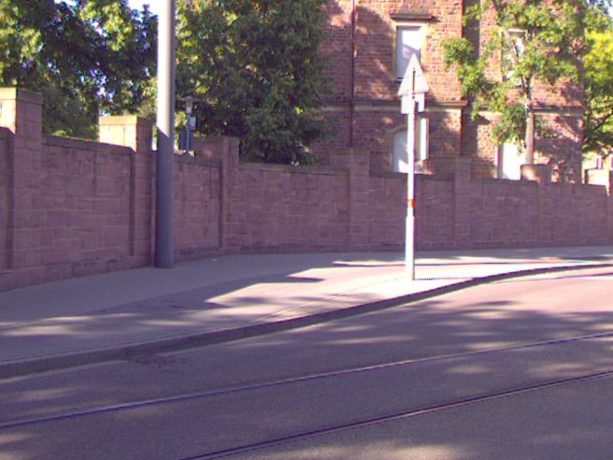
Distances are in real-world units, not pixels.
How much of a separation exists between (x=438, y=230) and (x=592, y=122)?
5701 cm

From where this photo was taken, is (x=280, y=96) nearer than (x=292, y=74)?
Yes

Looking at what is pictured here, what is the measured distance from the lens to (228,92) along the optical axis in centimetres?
2581

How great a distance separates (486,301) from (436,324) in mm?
2695

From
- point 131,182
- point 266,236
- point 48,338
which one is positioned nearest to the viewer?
point 48,338

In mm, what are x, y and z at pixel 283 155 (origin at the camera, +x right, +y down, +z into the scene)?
(-696, -2050, 26589)

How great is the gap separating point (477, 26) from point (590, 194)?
1343 cm

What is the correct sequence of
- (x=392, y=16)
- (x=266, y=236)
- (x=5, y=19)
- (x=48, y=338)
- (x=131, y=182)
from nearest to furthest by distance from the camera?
1. (x=48, y=338)
2. (x=131, y=182)
3. (x=266, y=236)
4. (x=5, y=19)
5. (x=392, y=16)

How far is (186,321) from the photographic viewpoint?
10188mm

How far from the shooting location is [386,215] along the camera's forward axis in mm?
26109

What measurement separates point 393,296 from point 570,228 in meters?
21.0

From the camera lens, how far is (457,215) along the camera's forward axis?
28.5 meters

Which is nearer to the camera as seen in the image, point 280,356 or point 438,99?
point 280,356

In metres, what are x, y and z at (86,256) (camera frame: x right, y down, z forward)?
(-3.59, 0.42, 14.68)

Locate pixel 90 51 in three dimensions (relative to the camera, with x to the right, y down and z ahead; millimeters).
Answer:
(-8349, -6624, 34602)

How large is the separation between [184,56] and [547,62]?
19000 millimetres

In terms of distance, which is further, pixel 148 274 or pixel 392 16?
pixel 392 16

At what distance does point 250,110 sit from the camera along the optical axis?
2487 cm

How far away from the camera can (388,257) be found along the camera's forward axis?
822 inches

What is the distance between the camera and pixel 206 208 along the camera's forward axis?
20.4 meters

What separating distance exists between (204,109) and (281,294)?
14.4m

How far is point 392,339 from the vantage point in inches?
401

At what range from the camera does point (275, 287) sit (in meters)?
14.0
